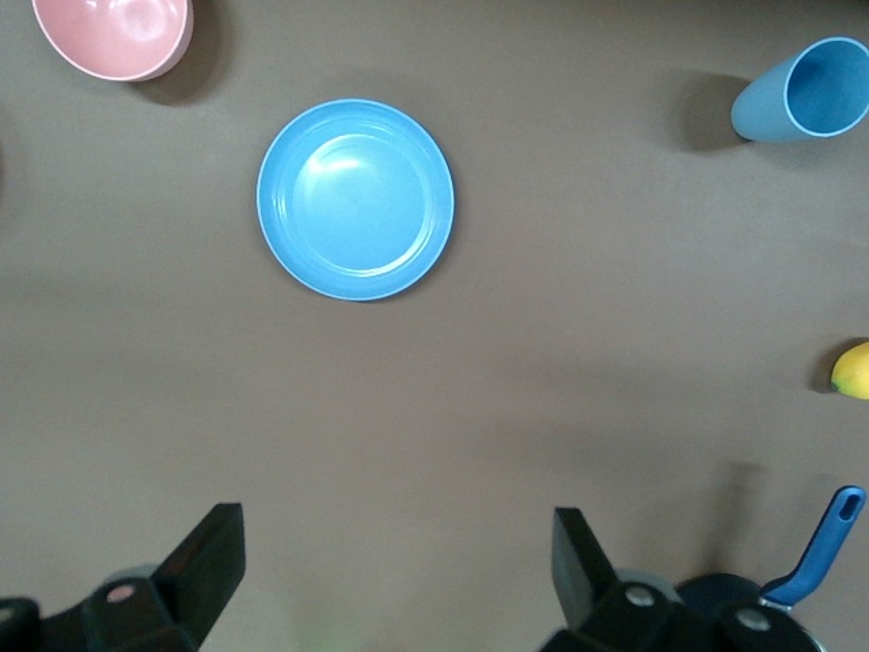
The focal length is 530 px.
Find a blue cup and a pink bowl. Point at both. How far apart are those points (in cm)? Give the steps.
Blue cup: at (801, 90), depth ≈ 51.0 cm
Pink bowl: at (113, 35), depth ≈ 50.5 cm
Gap across the image ≈ 67.3 cm
Depth gap = 51.0 - 50.5 = 0.5 cm
Straight-line distance = √(gap across the image² + depth gap²) = √(67.3² + 0.5²) = 67.3 cm
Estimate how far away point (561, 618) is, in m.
0.658
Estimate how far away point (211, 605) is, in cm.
12.8
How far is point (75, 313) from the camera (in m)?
0.574
